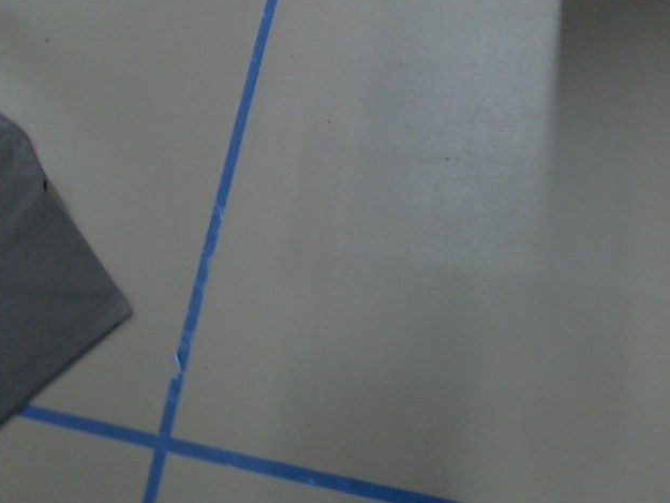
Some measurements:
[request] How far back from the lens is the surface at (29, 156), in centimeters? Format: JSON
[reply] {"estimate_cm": 45}
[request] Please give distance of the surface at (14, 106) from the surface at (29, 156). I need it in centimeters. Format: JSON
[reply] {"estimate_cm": 6}
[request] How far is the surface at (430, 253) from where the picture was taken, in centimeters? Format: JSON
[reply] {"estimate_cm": 37}
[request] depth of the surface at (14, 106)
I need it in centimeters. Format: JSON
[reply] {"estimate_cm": 46}
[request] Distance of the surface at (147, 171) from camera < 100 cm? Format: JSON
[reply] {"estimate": true}
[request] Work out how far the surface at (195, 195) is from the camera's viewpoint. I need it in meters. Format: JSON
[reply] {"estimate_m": 0.41}
